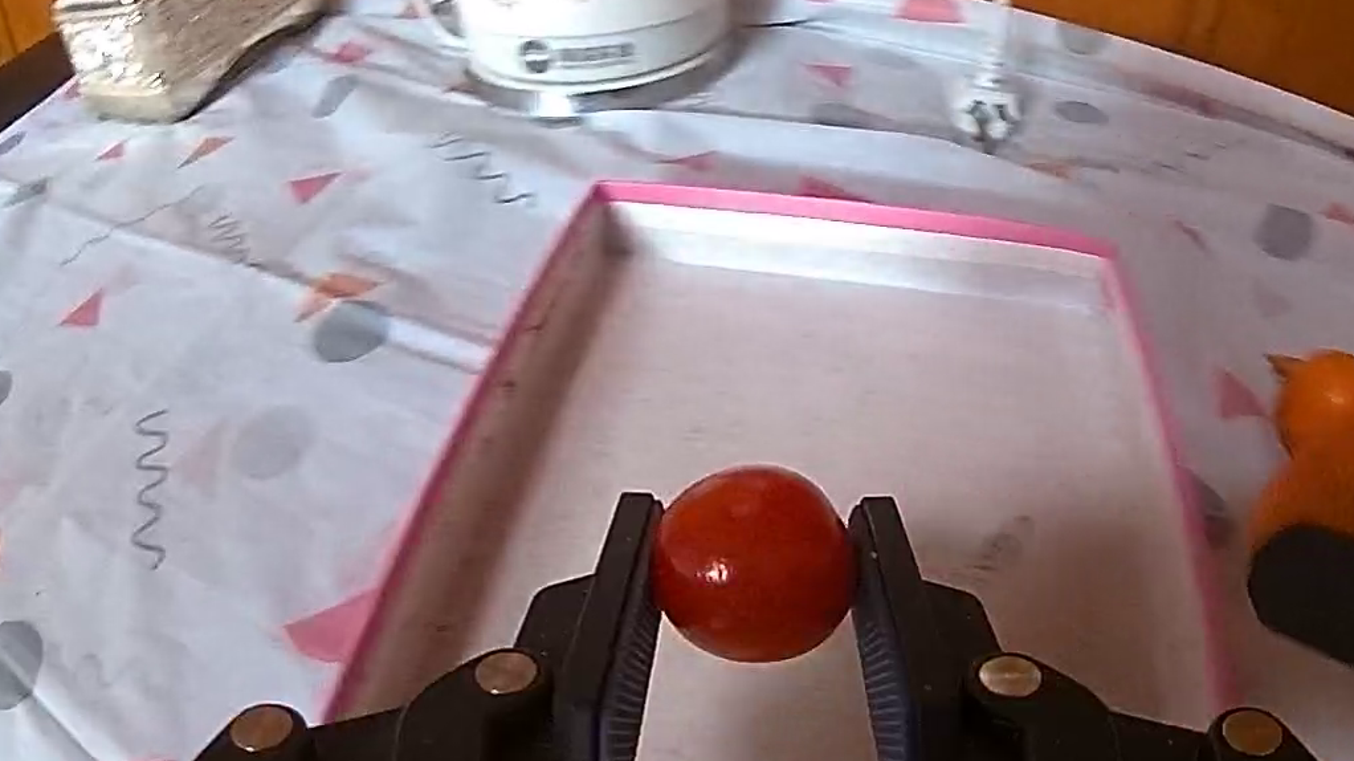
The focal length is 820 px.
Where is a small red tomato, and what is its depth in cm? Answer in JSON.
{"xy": [753, 560], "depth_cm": 10.0}
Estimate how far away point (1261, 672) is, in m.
0.17
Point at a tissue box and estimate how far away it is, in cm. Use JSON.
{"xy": [188, 8], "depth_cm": 37.9}
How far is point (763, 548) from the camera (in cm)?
10.1
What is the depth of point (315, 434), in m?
0.23
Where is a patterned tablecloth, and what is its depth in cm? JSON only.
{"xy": [98, 333], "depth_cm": 25.7}
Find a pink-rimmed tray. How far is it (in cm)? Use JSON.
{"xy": [847, 218], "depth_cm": 27.9}
